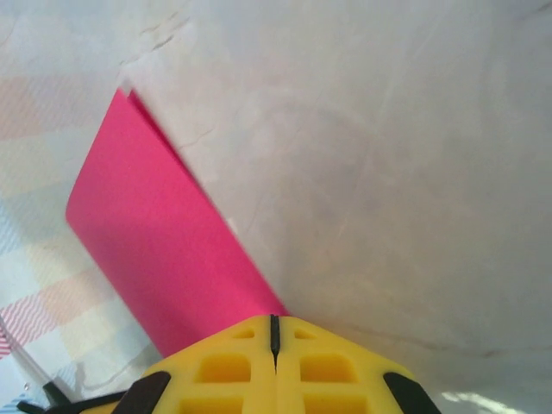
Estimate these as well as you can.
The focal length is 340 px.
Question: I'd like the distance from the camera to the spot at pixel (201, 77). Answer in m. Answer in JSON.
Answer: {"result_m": 0.085}

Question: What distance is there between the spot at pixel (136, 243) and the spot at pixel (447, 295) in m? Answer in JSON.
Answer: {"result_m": 0.110}

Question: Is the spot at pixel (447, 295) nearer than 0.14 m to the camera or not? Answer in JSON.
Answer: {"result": true}

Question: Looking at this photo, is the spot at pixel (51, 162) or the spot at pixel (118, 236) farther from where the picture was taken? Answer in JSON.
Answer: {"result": "spot at pixel (51, 162)"}

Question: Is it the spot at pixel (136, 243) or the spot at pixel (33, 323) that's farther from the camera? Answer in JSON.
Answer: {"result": "spot at pixel (33, 323)"}

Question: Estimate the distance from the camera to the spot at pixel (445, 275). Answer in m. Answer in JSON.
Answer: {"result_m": 0.065}

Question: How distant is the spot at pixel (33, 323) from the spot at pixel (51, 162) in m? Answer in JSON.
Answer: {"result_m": 0.281}

